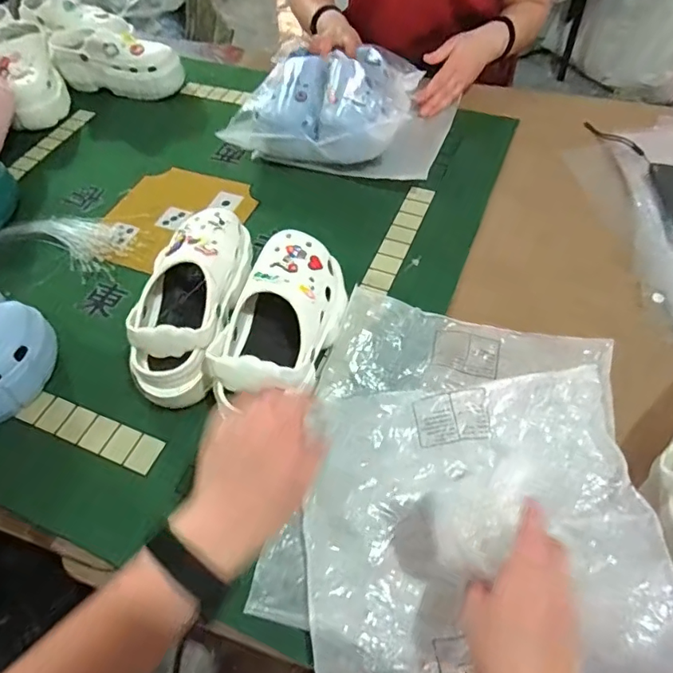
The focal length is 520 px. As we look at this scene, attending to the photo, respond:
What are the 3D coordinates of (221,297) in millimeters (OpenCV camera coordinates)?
(-132, -45, 590)

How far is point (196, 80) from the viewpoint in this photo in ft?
3.15

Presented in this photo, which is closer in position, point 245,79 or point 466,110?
point 466,110

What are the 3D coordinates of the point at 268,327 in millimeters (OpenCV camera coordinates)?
(-77, -10, 586)

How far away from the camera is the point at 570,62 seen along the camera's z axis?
1.88 meters

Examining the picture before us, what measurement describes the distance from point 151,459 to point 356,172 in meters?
0.49

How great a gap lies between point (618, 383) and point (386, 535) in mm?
321

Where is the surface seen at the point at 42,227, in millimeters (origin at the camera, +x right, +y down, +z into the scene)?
(-424, -157, 745)

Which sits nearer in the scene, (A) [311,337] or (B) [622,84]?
(A) [311,337]

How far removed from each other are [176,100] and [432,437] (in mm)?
798

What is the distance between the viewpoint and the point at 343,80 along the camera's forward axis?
0.74 meters

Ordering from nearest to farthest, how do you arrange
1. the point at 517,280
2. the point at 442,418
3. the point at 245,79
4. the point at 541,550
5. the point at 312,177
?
the point at 541,550, the point at 442,418, the point at 517,280, the point at 312,177, the point at 245,79

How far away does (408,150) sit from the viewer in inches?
31.82

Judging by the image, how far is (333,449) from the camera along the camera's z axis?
544mm

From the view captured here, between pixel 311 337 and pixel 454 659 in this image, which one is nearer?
pixel 454 659

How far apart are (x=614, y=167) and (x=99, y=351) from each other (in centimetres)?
75.5

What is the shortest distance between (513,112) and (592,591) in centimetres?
75.6

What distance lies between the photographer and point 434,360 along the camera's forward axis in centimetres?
60.2

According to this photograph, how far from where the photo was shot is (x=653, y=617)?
39.8cm

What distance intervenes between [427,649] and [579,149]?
717mm

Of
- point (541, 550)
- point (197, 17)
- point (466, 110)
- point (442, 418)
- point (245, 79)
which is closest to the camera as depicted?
point (541, 550)

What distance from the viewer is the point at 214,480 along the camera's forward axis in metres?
0.38

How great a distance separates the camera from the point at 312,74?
2.564ft
